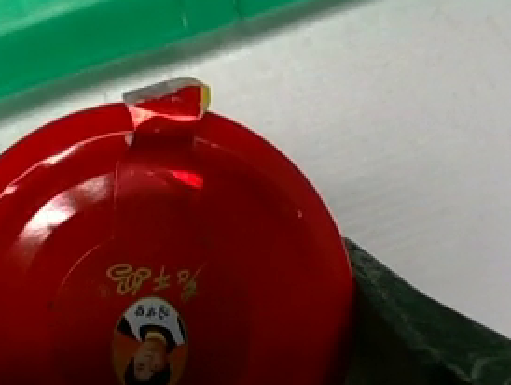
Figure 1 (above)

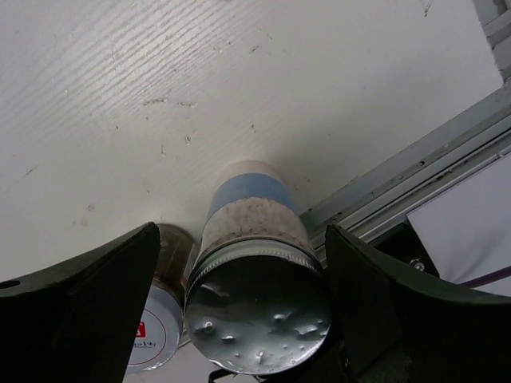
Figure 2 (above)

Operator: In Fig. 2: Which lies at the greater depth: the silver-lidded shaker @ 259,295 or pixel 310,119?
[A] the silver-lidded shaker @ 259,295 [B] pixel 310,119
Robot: B
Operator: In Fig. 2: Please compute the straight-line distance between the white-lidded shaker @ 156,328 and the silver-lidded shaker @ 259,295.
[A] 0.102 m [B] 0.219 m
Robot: A
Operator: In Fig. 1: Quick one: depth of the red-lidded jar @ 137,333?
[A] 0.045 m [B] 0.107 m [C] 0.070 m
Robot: B
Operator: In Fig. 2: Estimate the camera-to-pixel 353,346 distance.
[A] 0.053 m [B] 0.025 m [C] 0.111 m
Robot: C
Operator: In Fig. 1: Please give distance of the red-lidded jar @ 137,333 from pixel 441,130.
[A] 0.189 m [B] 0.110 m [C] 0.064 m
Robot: A
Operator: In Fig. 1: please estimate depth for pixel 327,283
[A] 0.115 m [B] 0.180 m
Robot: A
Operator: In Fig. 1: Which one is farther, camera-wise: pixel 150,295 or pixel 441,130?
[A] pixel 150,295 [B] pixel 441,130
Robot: B
